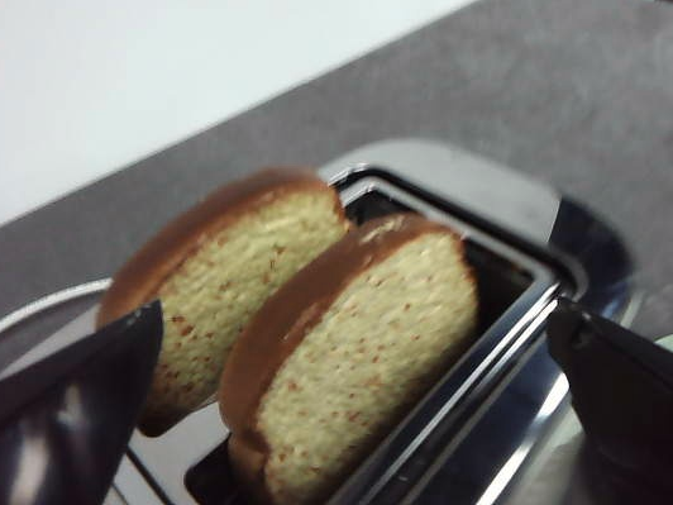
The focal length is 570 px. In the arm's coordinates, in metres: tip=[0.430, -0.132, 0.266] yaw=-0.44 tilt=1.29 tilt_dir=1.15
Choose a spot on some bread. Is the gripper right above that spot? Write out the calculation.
Bread: at (353, 339)
Going straight down, the gripper lands at: (380, 479)
Offset right in the image ≈ -0.005 m
Offset up in the image ≈ 0.032 m
Image right, in the arm's axes = (cos(yaw), sin(yaw)) = (cos(-0.44), sin(-0.44)) = (0.905, -0.426)
Image up, in the arm's axes = (-sin(yaw), cos(yaw)) = (0.426, 0.905)
Move = offset right × image right + offset up × image up = -0.005 × (0.905, -0.426) + 0.032 × (0.426, 0.905) = (0.009, 0.031) m
Goal = tip + move = (0.430, -0.132) + (0.009, 0.031) = (0.439, -0.101) m
Length of the move = √(0.009² + 0.031²) = 0.032 m
Lined up (within 0.02 m)? 0.032 ≥ 0.02, so no
